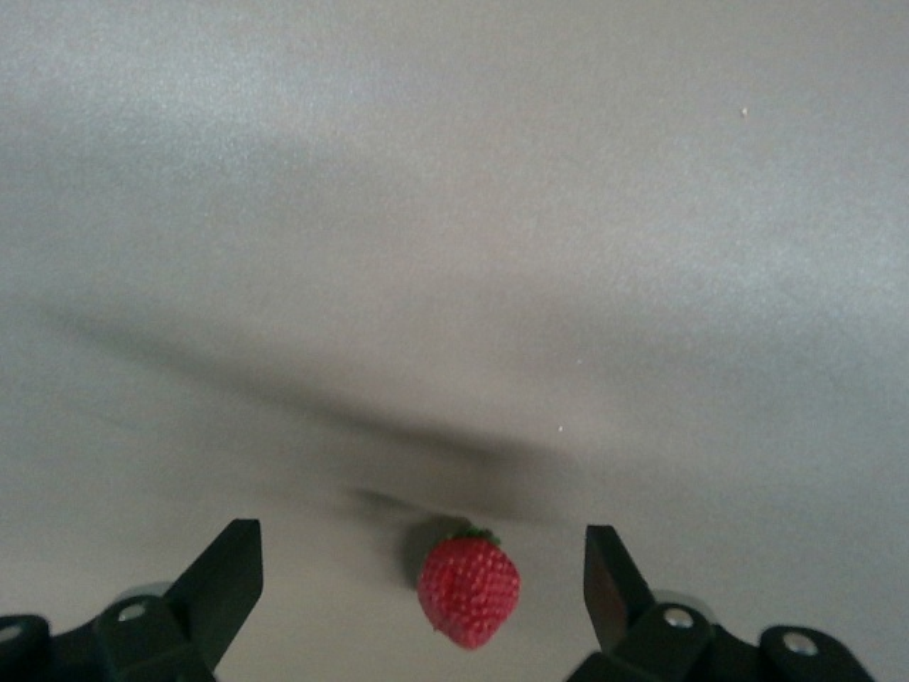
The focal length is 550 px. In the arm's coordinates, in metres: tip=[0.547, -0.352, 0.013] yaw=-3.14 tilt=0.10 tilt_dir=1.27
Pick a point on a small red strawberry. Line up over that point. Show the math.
Small red strawberry: pixel (469, 586)
Where the gripper would land: (429, 523)
Offset right in the image ≈ 0.013 m
Offset up in the image ≈ -0.011 m
Image right, in the arm's axes = (cos(yaw), sin(yaw)) = (cos(-3.14), sin(-3.14)) = (-1.000, -0.002)
Image up, in the arm's axes = (-sin(yaw), cos(yaw)) = (0.002, -1.000)
Move = offset right · image right + offset up · image up = 0.013 · (-1.000, -0.002) + (-0.011) · (0.002, -1.000) = (-0.013, 0.011) m
Goal = tip + move = (0.547, -0.352) + (-0.013, 0.011) = (0.534, -0.341) m
Distance to move = √((-0.013)² + 0.011²) = 0.017 m
Already lined up (within 0.02 m)? 0.017 < 0.02, so yes
